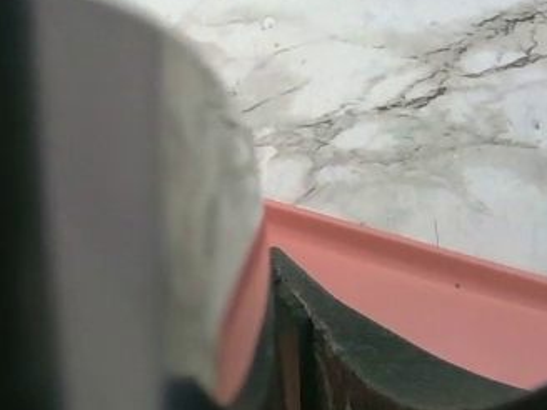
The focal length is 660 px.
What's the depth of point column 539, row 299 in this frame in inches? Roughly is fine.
10 in

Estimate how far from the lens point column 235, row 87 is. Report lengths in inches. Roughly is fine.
11 in

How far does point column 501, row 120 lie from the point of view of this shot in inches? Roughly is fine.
11 in

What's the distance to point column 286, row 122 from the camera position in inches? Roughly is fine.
11 in

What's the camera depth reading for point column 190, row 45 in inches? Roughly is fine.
11 in

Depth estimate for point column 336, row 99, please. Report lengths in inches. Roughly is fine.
11 in

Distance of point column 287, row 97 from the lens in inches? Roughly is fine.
11 in

